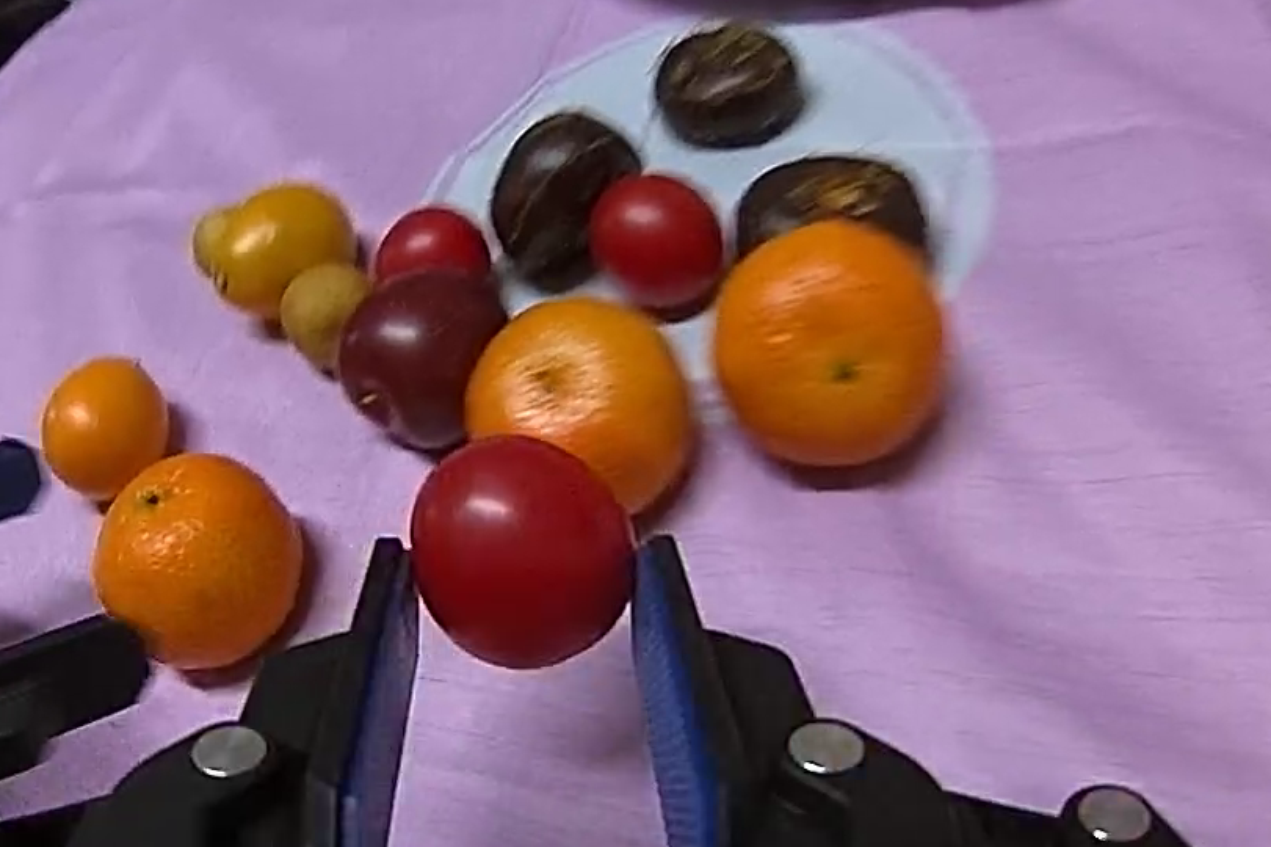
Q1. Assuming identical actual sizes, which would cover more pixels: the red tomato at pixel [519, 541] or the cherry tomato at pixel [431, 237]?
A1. the red tomato

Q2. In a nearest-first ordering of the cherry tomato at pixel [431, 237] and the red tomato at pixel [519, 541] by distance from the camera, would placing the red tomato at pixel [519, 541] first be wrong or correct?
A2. correct

